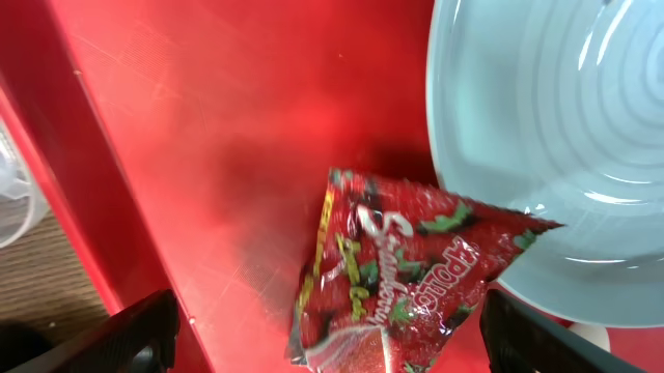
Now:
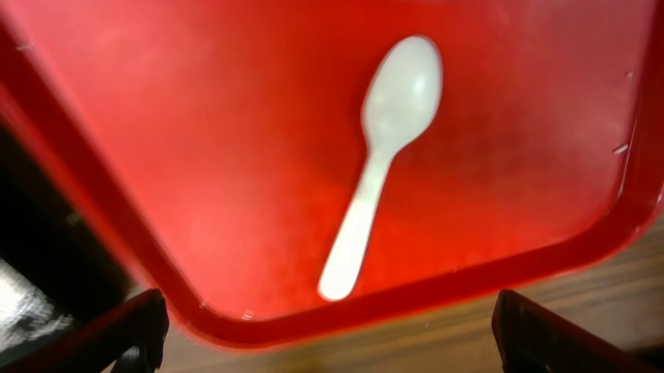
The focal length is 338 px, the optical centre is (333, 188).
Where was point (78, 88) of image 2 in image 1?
[232, 355]
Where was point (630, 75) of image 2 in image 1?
out of view
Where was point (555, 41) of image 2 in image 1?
out of view
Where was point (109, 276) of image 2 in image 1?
out of view
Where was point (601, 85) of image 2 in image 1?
out of view
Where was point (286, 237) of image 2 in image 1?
out of view
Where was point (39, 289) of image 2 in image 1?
out of view
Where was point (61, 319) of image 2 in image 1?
out of view
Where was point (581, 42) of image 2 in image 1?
out of view
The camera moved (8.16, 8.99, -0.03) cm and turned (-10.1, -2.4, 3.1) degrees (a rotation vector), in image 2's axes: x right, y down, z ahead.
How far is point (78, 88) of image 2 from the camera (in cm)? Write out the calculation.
Same point in image 1: (232, 355)
Lens distortion: small
Without the rotation = (232, 355) rotated by (10.1, 2.4, -3.1) degrees = (260, 289)
Shift in y = 289 − 88 = 201 px
Pixels from centre = 289 − 188 = 101 px
Depth = (focal length × move down − pixels from centre × move ahead) / shift = (338 × 8.99 − 101 × (-0.03)) / 201 = (3038.62 − (-3.03)) / 201 = 3041.65 / 201 = 15.1 cm
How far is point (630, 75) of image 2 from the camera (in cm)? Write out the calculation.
Same point in image 1: out of view, so can't triangulate
Depth ≈ 16.6 cm
